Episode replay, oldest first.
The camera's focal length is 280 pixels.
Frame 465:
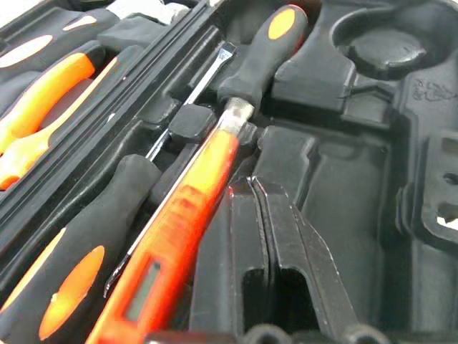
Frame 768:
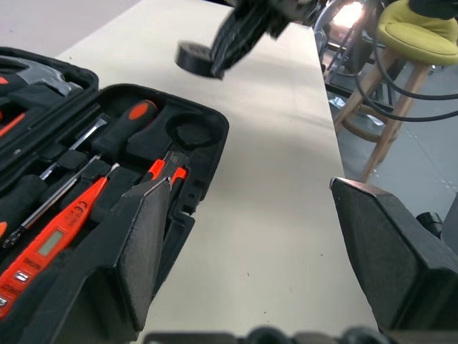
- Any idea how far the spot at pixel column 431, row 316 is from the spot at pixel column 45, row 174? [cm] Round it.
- 23 cm.
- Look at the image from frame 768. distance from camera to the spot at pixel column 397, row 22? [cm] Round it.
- 112 cm.
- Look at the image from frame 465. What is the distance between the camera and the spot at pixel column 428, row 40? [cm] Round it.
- 15 cm.
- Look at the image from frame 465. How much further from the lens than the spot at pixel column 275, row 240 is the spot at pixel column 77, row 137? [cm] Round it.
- 7 cm.
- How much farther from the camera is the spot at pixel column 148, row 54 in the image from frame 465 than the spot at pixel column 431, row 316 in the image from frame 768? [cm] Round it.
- 10 cm.
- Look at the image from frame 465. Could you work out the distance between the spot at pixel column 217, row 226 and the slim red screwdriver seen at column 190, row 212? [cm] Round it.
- 2 cm.
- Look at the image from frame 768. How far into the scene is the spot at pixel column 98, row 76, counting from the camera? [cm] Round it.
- 31 cm.
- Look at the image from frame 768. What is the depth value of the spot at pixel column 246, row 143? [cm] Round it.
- 29 cm.
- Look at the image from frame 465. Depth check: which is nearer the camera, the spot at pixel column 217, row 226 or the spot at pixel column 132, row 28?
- The spot at pixel column 217, row 226.
